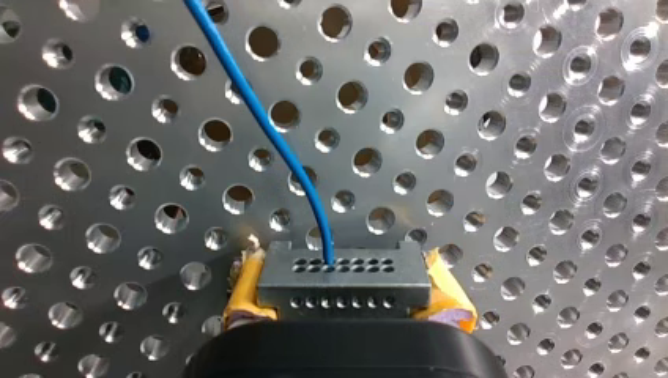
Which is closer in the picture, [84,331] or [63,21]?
[63,21]

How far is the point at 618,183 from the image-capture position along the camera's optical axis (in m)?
0.16

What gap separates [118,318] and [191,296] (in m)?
0.02

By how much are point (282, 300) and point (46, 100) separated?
8.3cm

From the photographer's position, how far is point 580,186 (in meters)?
0.16

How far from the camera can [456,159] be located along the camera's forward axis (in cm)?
14.8

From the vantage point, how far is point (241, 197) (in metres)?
0.14

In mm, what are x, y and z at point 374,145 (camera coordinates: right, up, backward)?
(11, 17, -142)

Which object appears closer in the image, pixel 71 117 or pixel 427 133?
pixel 71 117

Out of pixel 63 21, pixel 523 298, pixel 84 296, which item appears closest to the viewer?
pixel 63 21

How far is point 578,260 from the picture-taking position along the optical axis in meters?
0.17

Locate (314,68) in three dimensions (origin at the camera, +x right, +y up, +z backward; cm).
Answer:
(-0.6, 3.8, -13.6)

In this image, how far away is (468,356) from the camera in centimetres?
7.9

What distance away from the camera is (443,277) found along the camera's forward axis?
12.3 cm

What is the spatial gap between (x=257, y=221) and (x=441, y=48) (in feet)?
0.24

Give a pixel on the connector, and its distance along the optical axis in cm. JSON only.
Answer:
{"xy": [344, 276], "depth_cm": 11.5}

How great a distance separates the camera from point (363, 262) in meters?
0.12

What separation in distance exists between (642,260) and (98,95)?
7.41 inches
